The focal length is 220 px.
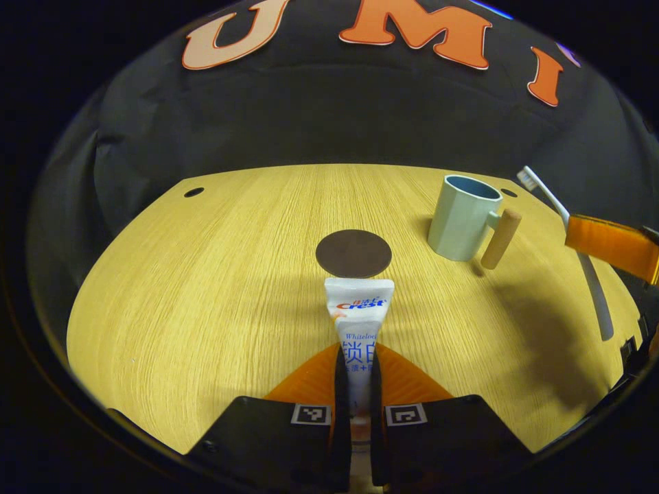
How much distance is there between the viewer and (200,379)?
0.422 feet

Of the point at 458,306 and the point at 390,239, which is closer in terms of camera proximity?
the point at 458,306

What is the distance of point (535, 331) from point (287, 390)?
252 mm

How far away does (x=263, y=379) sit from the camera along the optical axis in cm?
13.7

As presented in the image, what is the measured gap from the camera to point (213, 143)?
1.555 feet

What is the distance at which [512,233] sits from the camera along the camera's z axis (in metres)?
0.167

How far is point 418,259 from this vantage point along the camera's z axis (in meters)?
0.245

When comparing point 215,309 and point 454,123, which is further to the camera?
point 454,123

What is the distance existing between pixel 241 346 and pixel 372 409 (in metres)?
0.130

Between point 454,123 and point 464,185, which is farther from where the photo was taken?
point 454,123

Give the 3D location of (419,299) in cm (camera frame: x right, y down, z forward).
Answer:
(8.7, 5.9, 19.7)

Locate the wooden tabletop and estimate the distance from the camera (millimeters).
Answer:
(204, 288), 212 millimeters

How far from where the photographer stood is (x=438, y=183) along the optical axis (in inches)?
17.57

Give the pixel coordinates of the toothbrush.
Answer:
[550,194]

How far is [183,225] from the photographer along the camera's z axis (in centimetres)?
31.9

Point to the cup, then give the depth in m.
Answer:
(463, 218), 0.207 m

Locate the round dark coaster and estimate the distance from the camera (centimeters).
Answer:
(353, 252), 25.4 centimeters

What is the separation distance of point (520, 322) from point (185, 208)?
0.568 meters

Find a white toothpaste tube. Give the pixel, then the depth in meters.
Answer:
(357,309), 0.143 meters

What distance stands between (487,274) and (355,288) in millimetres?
188

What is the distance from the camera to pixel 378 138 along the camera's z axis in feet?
1.585

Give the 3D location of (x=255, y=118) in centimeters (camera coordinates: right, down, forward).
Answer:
(-19.6, -36.0, 43.6)
